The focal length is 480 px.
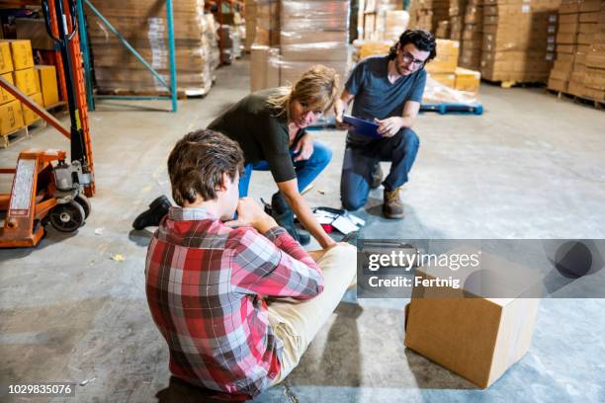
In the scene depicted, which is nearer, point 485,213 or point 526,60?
point 485,213

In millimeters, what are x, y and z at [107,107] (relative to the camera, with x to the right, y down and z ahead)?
(-3252, -1573, 7996)

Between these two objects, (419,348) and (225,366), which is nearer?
(225,366)

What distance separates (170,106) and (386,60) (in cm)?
526

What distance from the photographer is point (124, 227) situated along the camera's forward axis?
354cm

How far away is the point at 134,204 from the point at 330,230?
1678 mm

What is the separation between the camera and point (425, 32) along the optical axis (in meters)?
3.34

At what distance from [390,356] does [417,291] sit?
13.7 inches

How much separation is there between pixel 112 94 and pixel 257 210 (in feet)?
24.9

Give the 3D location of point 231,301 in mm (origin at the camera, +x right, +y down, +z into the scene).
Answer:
(-223, 317, 1516)

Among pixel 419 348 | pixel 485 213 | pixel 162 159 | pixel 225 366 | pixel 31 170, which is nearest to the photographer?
pixel 225 366

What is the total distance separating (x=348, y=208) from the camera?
3881 mm

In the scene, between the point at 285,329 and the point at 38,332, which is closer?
the point at 285,329

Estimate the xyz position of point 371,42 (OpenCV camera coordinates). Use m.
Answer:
(1.19, -2.76, 8.34)

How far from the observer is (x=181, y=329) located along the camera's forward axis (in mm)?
1584

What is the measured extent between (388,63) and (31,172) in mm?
2715

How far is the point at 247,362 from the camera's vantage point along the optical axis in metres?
1.68

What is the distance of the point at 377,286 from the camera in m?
2.81

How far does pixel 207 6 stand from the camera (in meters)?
15.7

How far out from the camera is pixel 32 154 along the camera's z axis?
3334 mm

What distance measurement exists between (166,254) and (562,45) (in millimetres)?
10741

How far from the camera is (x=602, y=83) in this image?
838cm

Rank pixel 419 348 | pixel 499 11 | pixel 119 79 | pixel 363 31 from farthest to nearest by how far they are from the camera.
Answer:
pixel 363 31 → pixel 499 11 → pixel 119 79 → pixel 419 348
